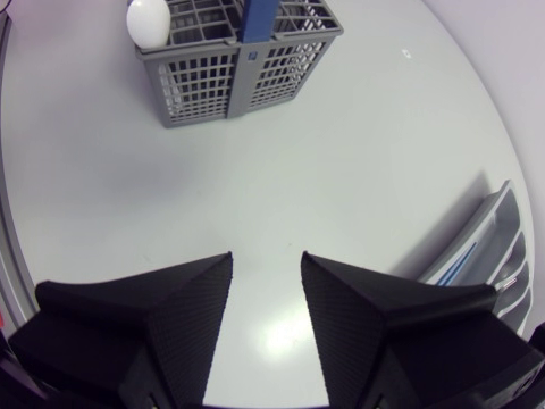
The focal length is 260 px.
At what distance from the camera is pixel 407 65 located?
33.8cm

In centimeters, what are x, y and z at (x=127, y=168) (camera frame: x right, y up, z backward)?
(-14.1, 3.4, -22.2)

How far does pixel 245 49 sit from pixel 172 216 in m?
0.159

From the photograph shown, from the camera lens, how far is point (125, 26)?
23.8cm

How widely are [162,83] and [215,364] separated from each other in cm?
25.1

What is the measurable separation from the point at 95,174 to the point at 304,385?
0.311m

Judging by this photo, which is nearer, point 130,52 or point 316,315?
point 316,315

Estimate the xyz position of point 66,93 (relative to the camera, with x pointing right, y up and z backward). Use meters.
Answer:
(-0.244, 0.127, -0.211)

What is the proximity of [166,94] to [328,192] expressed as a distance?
0.184m

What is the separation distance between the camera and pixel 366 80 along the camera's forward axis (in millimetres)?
307

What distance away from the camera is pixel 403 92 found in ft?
1.057

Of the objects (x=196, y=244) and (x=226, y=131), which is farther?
(x=226, y=131)

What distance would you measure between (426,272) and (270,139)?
245 millimetres

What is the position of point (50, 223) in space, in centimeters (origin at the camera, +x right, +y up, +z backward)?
(-22.9, -2.3, -19.3)

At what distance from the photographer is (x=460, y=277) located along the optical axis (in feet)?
0.974

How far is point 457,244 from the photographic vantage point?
26.2 cm

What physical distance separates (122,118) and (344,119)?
25.1 cm

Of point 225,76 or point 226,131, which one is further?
point 226,131

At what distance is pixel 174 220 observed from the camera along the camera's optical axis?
0.746 feet

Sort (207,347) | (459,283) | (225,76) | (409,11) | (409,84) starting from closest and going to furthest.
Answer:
(207,347) < (225,76) < (459,283) < (409,84) < (409,11)

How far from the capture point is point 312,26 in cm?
15.6

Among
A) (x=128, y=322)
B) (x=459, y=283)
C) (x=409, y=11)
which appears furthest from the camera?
(x=409, y=11)

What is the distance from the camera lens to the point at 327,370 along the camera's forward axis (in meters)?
0.076
